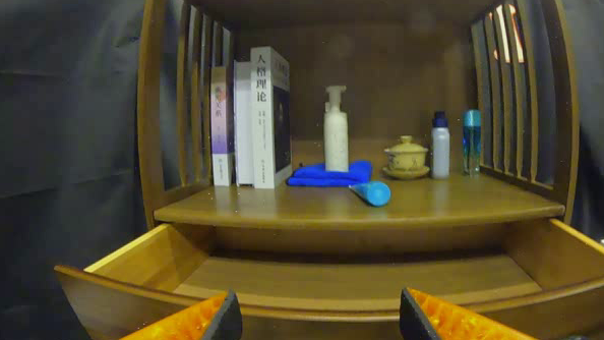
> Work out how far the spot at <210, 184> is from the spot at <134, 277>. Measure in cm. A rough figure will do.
Close to 29 cm.
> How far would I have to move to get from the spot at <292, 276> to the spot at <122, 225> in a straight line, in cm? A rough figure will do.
Close to 75 cm.
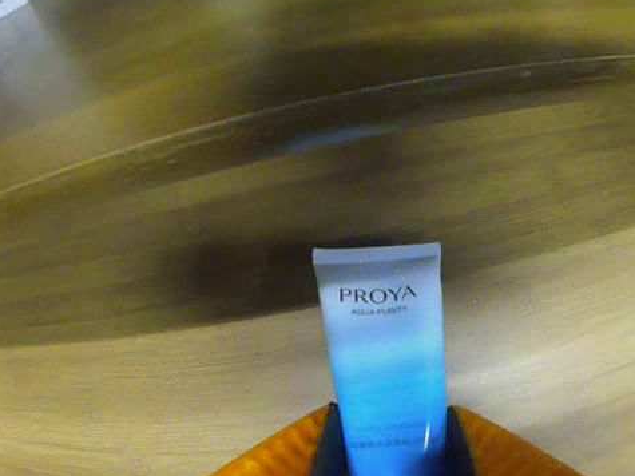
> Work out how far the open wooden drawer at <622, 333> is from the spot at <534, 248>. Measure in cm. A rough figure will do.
Close to 6 cm.
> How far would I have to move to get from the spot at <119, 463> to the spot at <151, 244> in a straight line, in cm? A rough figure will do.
Close to 13 cm.
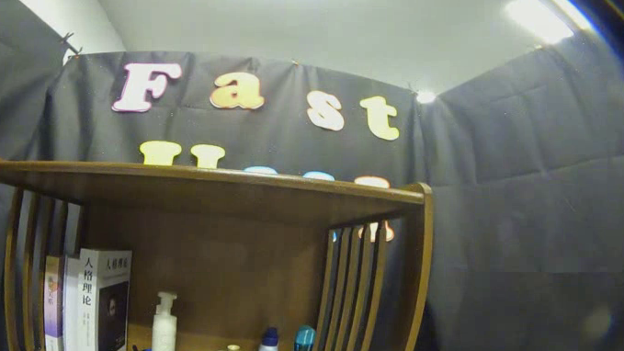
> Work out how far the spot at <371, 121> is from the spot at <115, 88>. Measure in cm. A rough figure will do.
Close to 114 cm.
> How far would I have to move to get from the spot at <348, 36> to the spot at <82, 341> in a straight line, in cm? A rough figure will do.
Close to 248 cm.
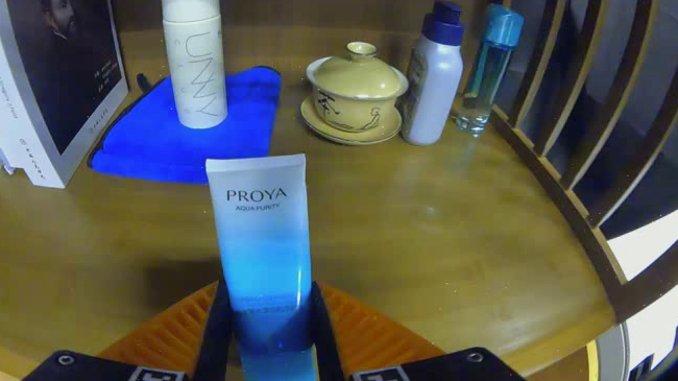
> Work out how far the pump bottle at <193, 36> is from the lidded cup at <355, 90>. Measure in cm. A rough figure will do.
Close to 12 cm.
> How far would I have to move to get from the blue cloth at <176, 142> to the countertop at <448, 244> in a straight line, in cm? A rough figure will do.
Close to 21 cm.
